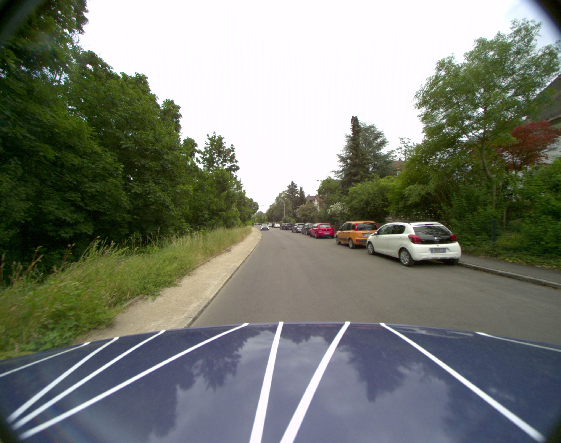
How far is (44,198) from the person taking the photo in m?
6.12

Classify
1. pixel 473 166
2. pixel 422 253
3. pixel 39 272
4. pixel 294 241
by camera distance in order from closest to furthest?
pixel 422 253
pixel 39 272
pixel 473 166
pixel 294 241

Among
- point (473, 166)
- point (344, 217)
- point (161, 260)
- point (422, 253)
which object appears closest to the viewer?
point (161, 260)

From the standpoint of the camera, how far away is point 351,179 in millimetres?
25824

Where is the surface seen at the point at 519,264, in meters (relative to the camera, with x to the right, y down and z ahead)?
(7.24, 1.23, 6.00)

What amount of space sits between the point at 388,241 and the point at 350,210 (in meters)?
12.5

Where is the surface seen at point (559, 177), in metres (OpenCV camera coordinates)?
(9.14, -1.53, 6.48)

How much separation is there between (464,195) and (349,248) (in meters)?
6.39

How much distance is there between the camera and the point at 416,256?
5.94m

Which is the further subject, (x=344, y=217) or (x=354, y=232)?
(x=344, y=217)

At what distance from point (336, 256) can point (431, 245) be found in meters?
3.93

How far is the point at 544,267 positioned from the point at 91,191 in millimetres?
14803

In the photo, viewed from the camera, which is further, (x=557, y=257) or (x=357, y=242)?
(x=357, y=242)

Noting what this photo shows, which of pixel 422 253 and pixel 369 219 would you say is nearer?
pixel 422 253

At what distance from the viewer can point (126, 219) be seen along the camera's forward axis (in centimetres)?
900

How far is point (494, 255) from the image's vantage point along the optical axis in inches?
265

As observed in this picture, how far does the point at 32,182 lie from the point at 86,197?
1.41 m

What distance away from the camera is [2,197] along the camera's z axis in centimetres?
396

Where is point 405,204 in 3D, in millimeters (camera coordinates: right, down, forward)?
(7497, -1158, 11942)

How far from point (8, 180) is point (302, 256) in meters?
9.00

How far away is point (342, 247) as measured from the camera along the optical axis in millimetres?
12194

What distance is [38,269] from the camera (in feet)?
21.3

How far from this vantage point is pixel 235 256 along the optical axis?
372 inches
